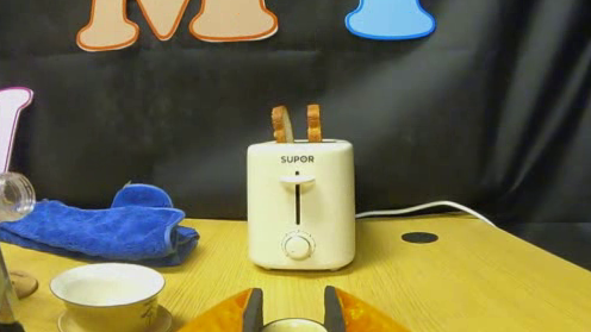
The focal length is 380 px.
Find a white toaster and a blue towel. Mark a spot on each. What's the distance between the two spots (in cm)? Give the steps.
White toaster: at (299, 175), depth ≈ 43.0 cm
Blue towel: at (135, 232), depth ≈ 45.4 cm
Gap across the image ≈ 23.6 cm
Depth gap = 45.4 − 43.0 = 2.4 cm
Total distance = √(gap across the image² + depth gap²) = √(23.6² + 2.4²) = 23.7 cm
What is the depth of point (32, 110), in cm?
67.5
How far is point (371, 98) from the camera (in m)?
0.683
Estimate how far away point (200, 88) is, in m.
0.696
